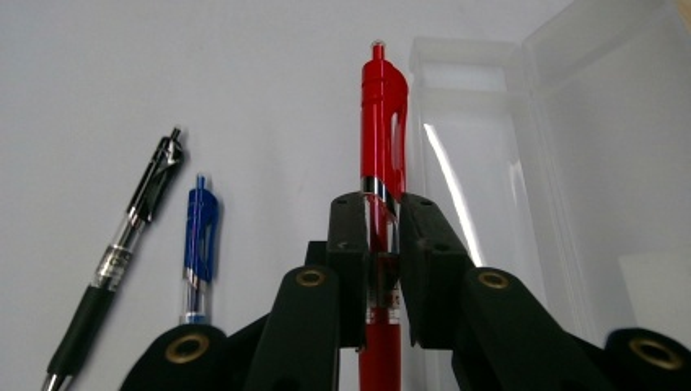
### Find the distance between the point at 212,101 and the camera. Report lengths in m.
0.227 m

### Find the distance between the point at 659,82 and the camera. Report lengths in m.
0.167 m

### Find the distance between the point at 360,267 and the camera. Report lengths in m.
0.073 m

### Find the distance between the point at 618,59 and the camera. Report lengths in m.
0.181 m

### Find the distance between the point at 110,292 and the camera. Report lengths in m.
0.173 m

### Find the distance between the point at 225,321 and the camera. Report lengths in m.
0.177 m

